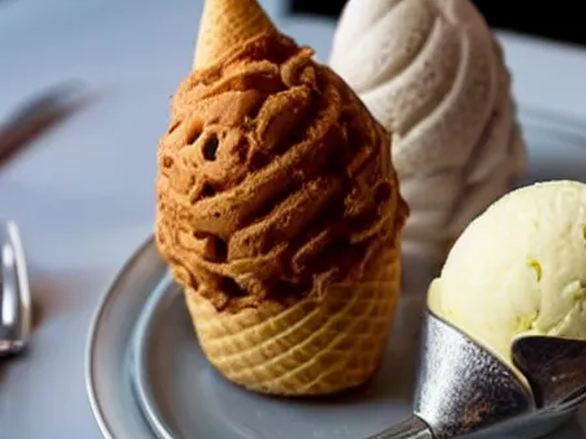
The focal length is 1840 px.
Input: Give me the depth of the ice cream cone at pixel column 275, row 322. Roughly is fine.
Output: around 564 millimeters
Input: How far back from the lens is the spot at pixel column 188, row 429? Roughly is fine.
Output: around 555 millimeters
Input: What distance separates the waffle cone at pixel column 305, row 335 from the camera? Roughly is fine.
Output: around 567 millimeters
Input: What's farther from the viewpoint: the spot at pixel column 581, row 344 or the spot at pixel column 582, row 160?
Output: the spot at pixel column 582, row 160
Input: Depth of the spot at pixel column 190, row 334 from the viewer? Roughly is fine.
Output: around 606 millimeters
Input: Give me the direct distance from the ice cream cone at pixel column 275, row 322 to the waffle cone at pixel column 305, row 335. Roughly is fine.
Output: around 11 millimeters
